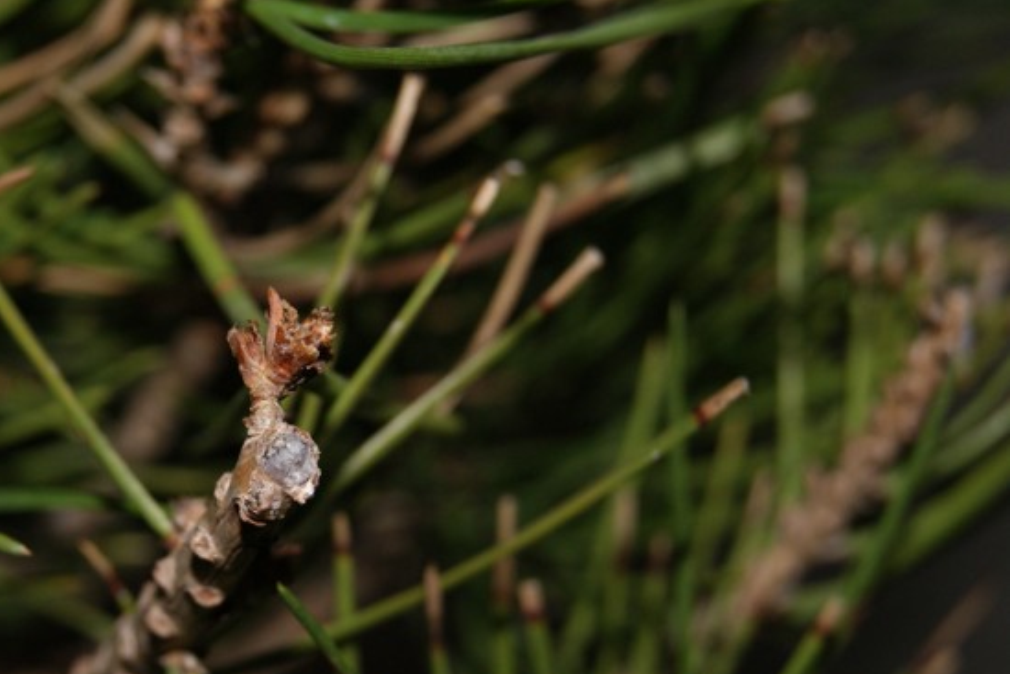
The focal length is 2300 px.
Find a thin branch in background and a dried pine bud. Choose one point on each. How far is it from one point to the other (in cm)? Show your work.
Thin branch in background: at (856, 463), depth ~ 20.4 cm
Dried pine bud: at (267, 426), depth ~ 14.0 cm
Difference in the image plane ~ 5.3 cm
Depth difference = 20.4 - 14.0 = 6.4 cm
Distance = sqrt(difference in the image plane**2 + depth difference**2) = sqrt(5.3**2 + 6.4**2) = 8.3 cm
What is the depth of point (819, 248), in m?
0.220
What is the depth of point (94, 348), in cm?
22.3
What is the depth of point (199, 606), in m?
0.157
